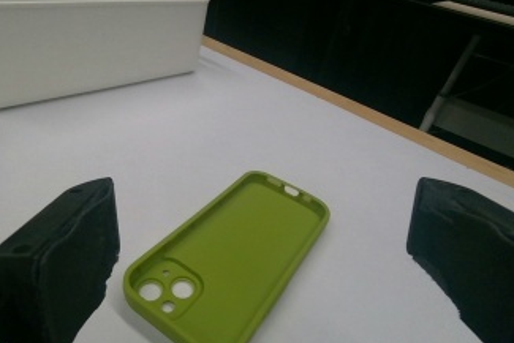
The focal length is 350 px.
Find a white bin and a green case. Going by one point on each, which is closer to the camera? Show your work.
White bin: pixel (43, 41), depth: about 30.7 cm
Green case: pixel (206, 283), depth: about 20.4 cm
Depths: 20.4 < 30.7
Answer: green case
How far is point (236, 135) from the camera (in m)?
0.35
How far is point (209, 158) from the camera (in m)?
0.31
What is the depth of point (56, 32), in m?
0.31
